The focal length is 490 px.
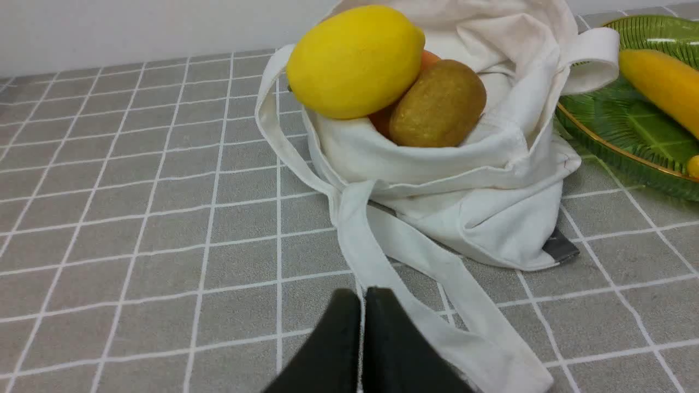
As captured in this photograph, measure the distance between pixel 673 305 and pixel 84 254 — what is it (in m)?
0.353

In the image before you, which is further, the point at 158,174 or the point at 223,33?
the point at 223,33

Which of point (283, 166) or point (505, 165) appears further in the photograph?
point (283, 166)

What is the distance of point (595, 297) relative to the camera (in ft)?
0.902

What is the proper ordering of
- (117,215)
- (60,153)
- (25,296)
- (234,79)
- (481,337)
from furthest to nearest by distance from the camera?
(234,79) → (60,153) → (117,215) → (25,296) → (481,337)

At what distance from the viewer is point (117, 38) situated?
1.655 ft

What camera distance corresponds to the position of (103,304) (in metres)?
0.291

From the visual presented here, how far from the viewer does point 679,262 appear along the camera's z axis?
11.43 inches

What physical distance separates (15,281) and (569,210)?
1.165 feet

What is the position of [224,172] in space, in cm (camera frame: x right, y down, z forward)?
(-9.7, -2.3, 37.8)

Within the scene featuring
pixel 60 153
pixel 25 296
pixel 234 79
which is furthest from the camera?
pixel 234 79

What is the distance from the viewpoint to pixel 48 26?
0.488 m

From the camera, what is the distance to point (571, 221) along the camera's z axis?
0.319 m

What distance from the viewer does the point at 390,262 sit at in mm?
301

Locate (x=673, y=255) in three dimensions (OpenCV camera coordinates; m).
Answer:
(0.191, 0.031, 0.295)

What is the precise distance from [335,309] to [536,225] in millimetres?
224

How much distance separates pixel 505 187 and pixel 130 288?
0.233 m

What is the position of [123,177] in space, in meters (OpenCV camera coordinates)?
(-0.175, -0.020, 0.380)

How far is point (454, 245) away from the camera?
289 millimetres

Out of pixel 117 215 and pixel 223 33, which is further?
pixel 223 33

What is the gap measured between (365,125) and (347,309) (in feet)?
0.697

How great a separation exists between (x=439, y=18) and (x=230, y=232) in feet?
0.741

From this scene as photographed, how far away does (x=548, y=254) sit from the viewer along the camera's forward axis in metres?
0.293
